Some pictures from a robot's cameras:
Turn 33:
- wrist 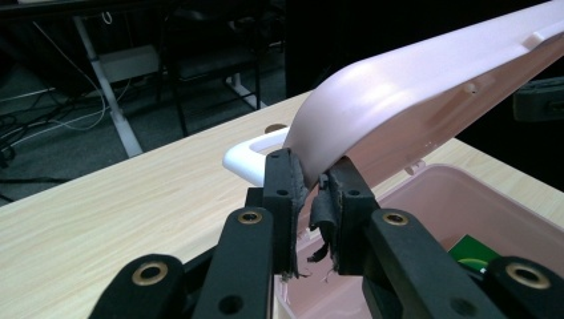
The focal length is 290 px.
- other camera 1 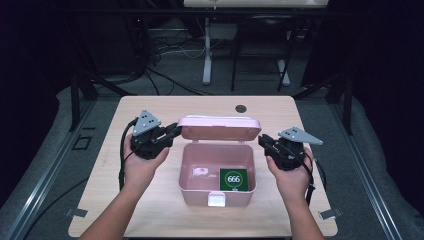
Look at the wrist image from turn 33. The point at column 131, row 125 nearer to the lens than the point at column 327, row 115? nope
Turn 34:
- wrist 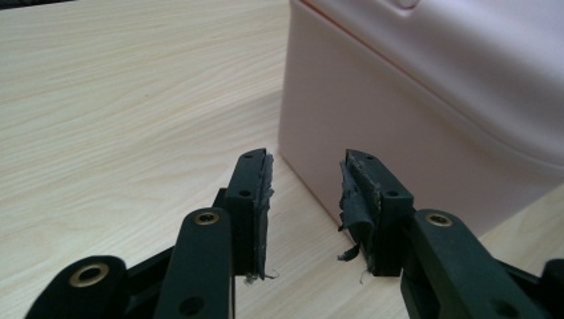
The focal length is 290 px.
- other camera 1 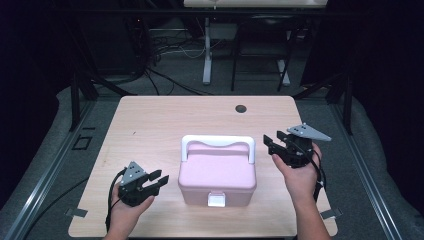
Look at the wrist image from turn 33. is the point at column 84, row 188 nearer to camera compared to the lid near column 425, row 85 nope
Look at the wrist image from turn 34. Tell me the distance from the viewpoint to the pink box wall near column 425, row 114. roughly 11.4 cm
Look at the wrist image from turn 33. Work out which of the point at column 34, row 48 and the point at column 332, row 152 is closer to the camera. the point at column 332, row 152
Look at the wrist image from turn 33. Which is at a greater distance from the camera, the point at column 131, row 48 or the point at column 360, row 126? the point at column 131, row 48
